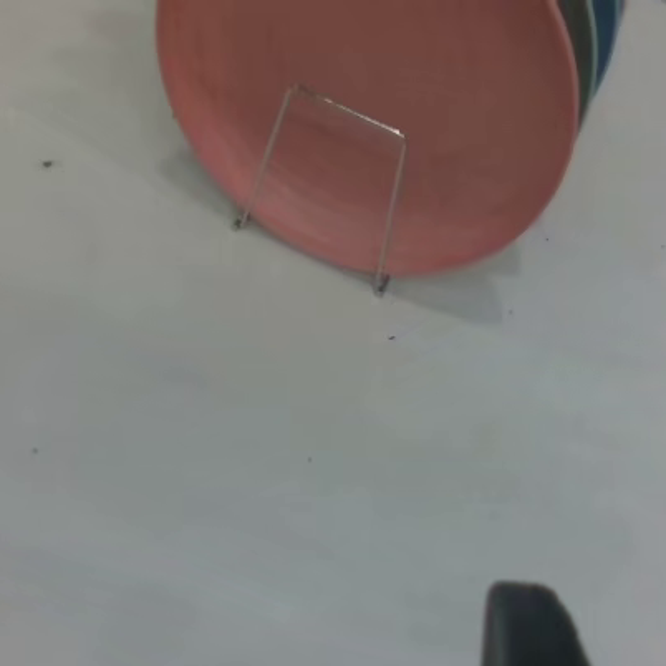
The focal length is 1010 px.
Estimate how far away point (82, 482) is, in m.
0.454
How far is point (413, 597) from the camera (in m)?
0.449
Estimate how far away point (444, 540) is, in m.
0.465
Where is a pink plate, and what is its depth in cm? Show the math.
Position in the image: (424, 100)
Opposite edges: (191, 145), (572, 145)
Size in the image = 572 - 191 = 381 px
Physical size: about 19.6 cm
Distance from the camera = focal length * physical size / size in the image = 1010 * 19.6 / 381 = 52.0 cm
